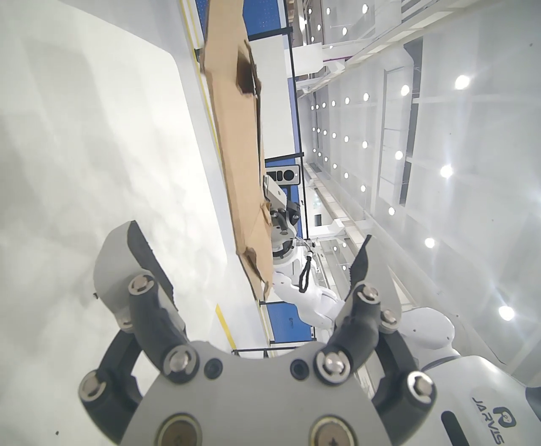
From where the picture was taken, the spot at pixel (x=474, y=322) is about 3.56 m away.
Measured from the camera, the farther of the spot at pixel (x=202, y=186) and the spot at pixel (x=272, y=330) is the spot at pixel (x=272, y=330).
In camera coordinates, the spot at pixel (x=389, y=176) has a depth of 5.53 m.
